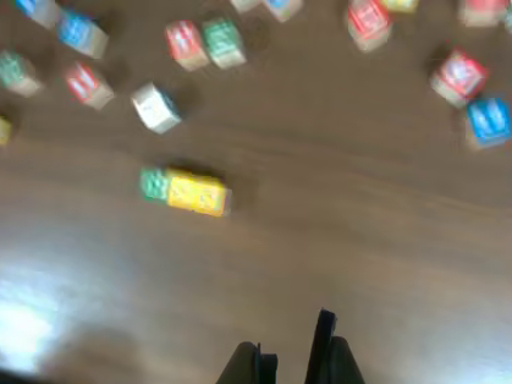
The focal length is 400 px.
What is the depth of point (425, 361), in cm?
40.0
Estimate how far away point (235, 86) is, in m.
0.44
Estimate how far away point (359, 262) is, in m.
0.41
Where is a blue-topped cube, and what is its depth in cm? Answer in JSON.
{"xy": [491, 126], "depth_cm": 35.6}
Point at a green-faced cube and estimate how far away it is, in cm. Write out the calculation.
Pixel: (223, 36)
Endpoints: (206, 47), (239, 39)
Span in pixels = sqrt((239 - 206)**2 + (47 - 39)**2) = 34 px
Actual span ~ 3.6 cm
Distance = focal length * actual span / span in pixels = 400 * 3.6 / 34 = 42.4 cm
